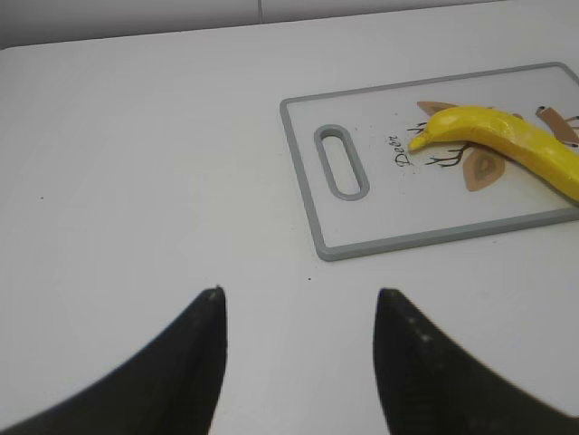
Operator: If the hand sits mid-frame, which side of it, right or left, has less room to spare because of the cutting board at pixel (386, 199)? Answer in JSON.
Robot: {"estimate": "right"}
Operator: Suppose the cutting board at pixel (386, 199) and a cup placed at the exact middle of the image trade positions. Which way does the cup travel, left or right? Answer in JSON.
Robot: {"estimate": "right"}
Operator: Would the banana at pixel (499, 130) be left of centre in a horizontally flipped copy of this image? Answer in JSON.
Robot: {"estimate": "yes"}
